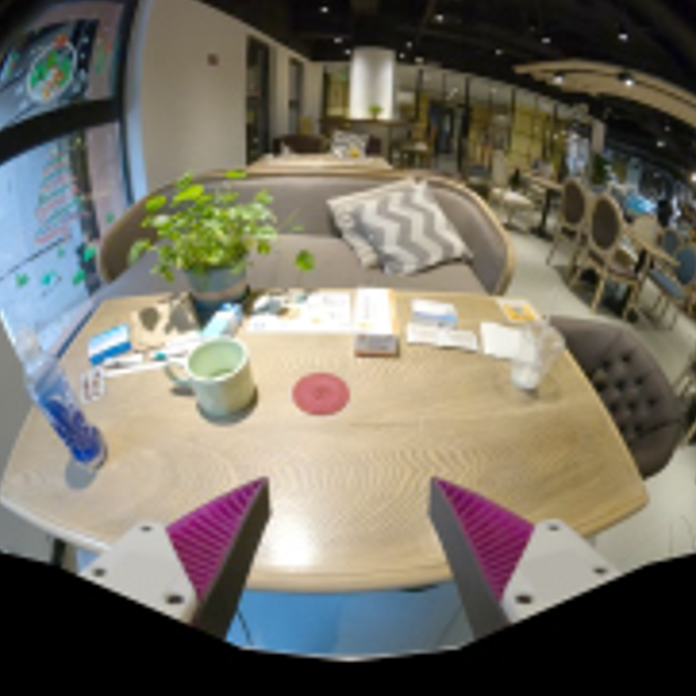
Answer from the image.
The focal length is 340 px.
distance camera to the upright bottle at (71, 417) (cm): 34
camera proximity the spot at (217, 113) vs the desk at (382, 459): desk at (382, 459)
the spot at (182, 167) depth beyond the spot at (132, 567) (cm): 186
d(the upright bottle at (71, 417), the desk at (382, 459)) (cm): 45
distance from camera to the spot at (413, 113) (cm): 475
